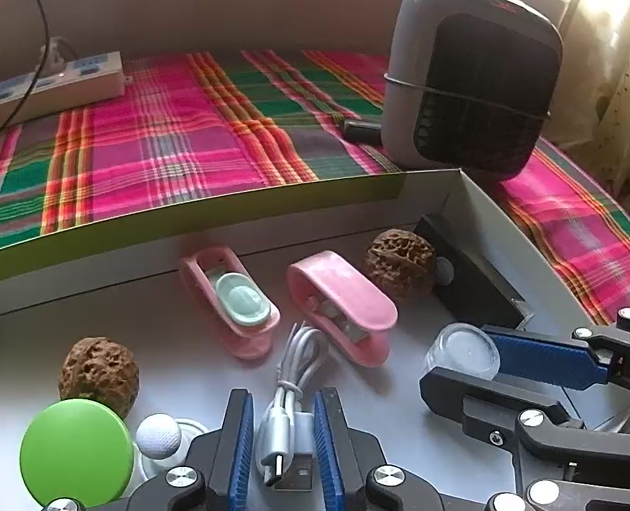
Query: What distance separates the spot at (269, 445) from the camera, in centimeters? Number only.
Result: 10.3
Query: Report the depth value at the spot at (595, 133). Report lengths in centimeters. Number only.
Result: 58.3
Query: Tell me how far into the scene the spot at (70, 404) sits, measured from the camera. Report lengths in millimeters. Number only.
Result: 84
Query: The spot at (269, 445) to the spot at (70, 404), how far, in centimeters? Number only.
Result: 5.8
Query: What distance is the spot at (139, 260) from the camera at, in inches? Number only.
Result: 5.8
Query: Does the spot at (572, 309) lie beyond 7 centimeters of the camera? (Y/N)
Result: Y
